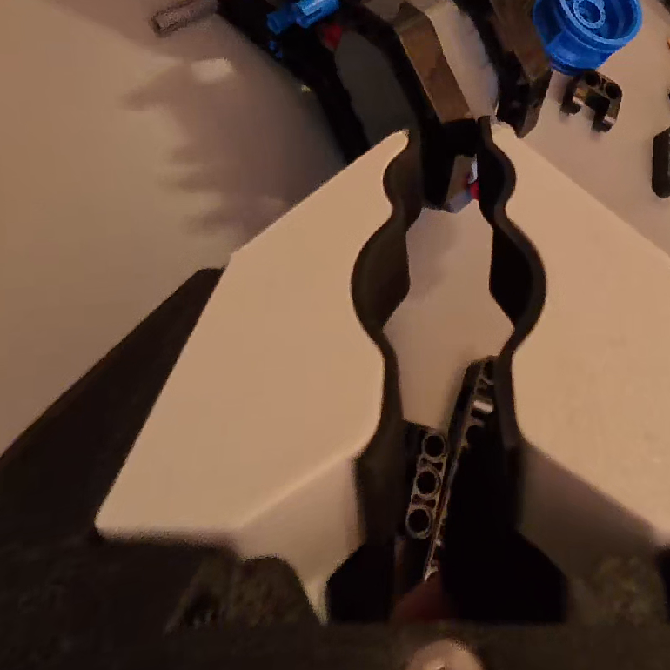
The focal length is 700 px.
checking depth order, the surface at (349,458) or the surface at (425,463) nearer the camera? the surface at (349,458)
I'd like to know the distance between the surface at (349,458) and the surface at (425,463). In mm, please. 97 mm
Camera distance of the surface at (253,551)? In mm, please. 70 mm
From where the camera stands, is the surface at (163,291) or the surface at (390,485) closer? the surface at (390,485)
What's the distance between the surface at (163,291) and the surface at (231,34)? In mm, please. 69 mm
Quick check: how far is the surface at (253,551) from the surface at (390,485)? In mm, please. 18 mm
